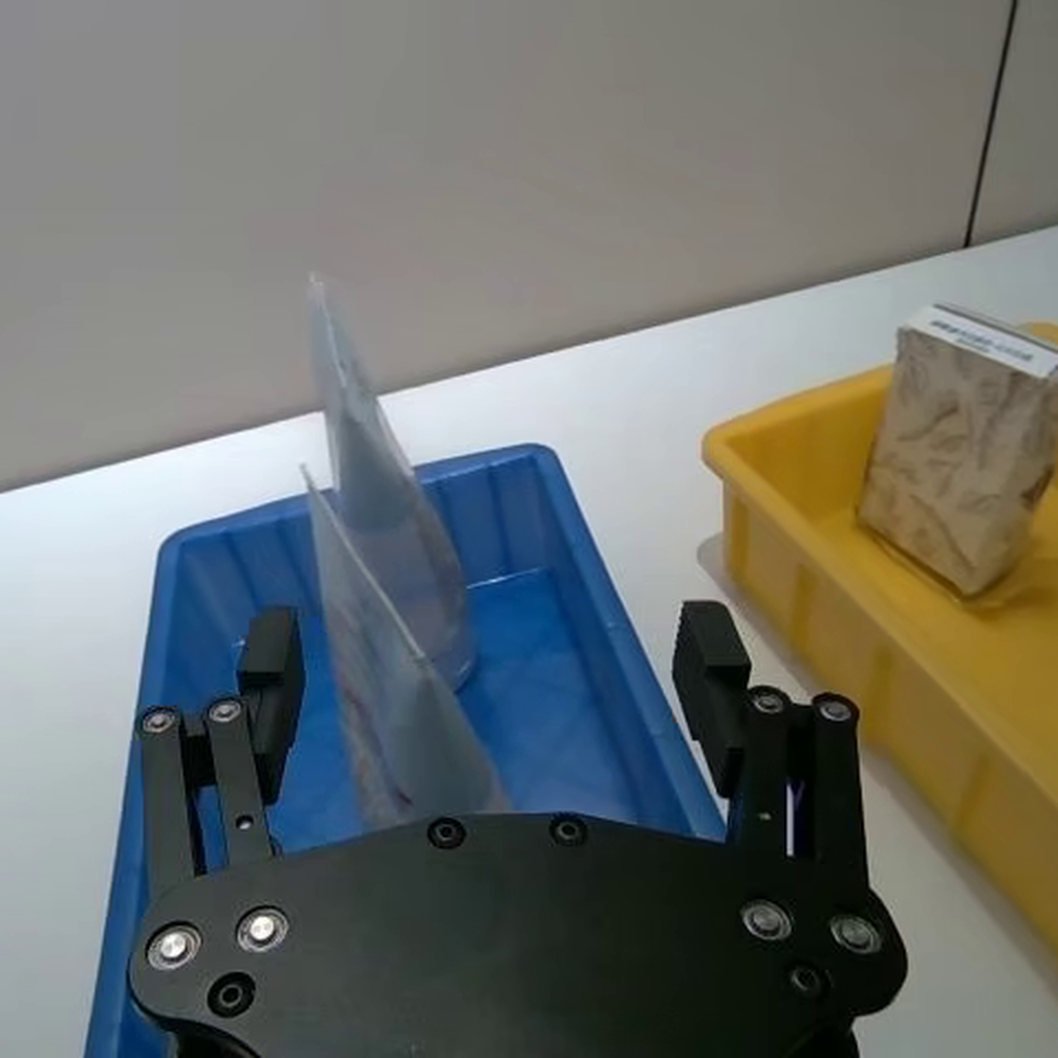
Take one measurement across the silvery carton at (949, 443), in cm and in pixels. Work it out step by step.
Actual size ≈ 6.2 cm
Edges: (884, 414), (1045, 485)
Size in pixels = √((1045 - 884)² + (485 - 414)²) = 176 px
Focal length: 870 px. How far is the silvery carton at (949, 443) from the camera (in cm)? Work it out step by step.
Depth = focal length × actual size / size in pixels = 870 × 6.2 / 176 = 30.6 cm
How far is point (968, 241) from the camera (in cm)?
56.1
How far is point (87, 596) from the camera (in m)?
0.44
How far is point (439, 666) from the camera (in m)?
0.33
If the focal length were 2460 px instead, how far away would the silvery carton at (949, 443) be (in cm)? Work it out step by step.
Depth = focal length × actual size / size in pixels = 2460 × 6.2 / 176 = 86.7 cm
